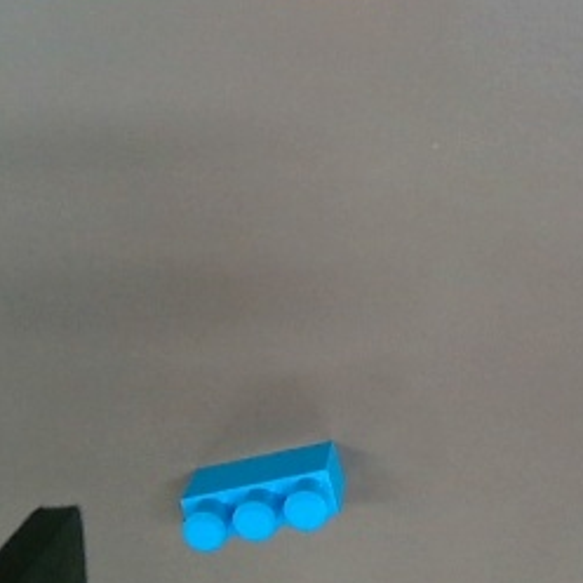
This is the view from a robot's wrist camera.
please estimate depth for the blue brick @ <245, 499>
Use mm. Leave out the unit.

556

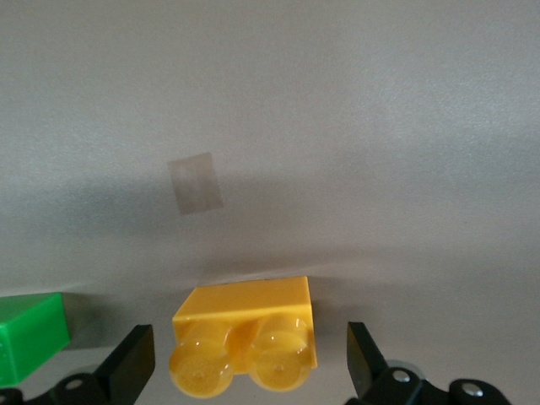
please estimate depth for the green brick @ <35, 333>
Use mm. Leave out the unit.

164

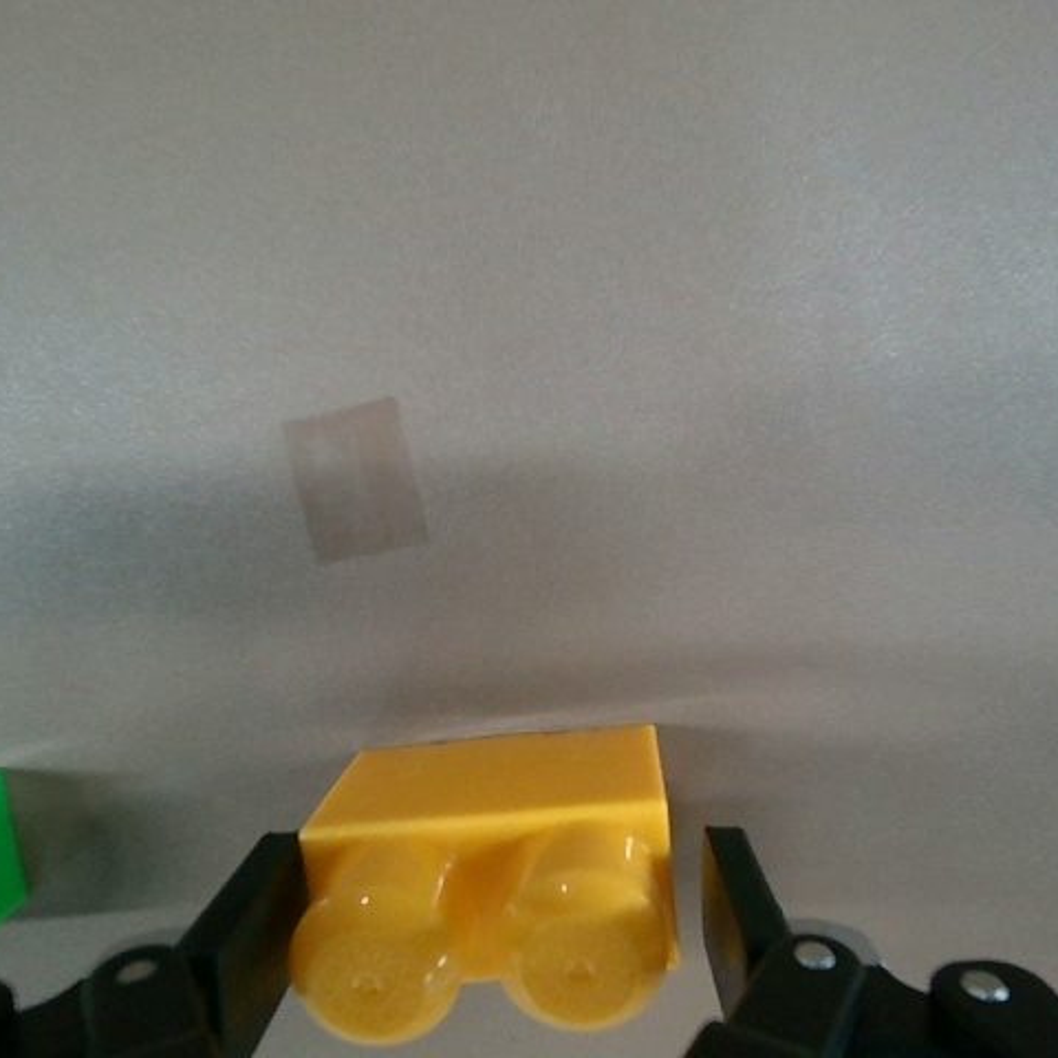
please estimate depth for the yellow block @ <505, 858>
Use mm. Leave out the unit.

142

